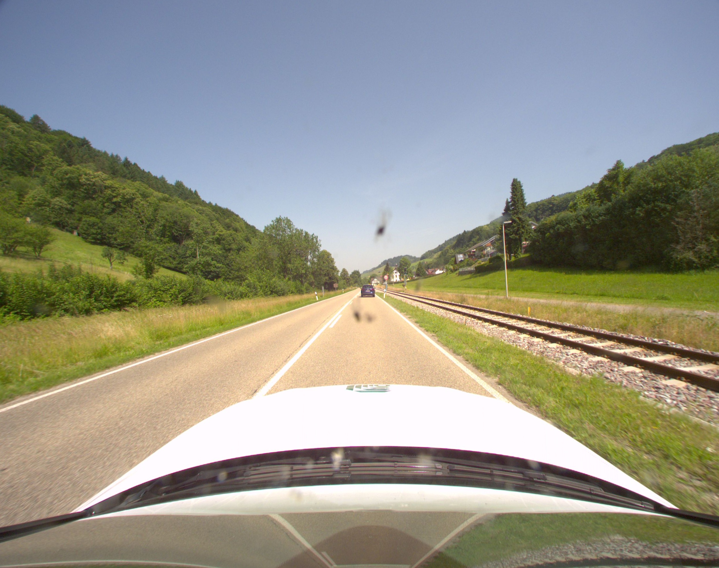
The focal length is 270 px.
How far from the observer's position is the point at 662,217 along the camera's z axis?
27.7 m

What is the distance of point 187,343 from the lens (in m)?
7.83

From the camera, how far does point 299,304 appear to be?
969 inches

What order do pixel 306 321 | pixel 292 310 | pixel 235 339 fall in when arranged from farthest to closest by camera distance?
pixel 292 310 → pixel 306 321 → pixel 235 339

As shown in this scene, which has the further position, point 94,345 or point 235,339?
point 235,339

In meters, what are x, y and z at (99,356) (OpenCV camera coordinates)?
(-6.17, 1.69, 6.26)

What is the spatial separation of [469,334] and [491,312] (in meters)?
8.76

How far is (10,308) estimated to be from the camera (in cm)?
1858

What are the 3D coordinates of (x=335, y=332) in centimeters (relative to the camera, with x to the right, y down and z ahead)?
(-99, 165, 904)

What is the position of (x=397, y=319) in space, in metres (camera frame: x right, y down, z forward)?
(1.48, 1.65, 12.22)

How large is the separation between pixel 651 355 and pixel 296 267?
67.4 meters

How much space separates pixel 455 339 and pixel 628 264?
122 ft

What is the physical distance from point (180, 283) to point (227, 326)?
75.9 feet

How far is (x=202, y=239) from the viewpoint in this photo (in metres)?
53.6

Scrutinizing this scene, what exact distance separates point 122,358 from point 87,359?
2.52ft

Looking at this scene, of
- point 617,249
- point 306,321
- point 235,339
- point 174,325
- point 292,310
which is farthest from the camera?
point 617,249

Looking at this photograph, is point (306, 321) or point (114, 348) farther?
point (306, 321)

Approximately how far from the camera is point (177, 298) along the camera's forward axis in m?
28.9

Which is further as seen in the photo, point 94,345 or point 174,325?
point 174,325

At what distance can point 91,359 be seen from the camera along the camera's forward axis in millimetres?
6115

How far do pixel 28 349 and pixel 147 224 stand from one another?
44.9m

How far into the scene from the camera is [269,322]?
40.1 ft

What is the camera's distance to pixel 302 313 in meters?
16.3
